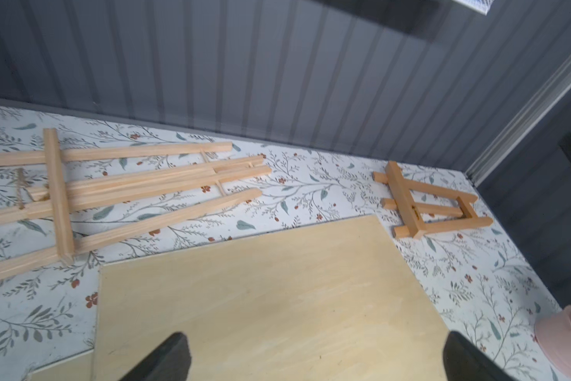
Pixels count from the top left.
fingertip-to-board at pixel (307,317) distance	293 millimeters
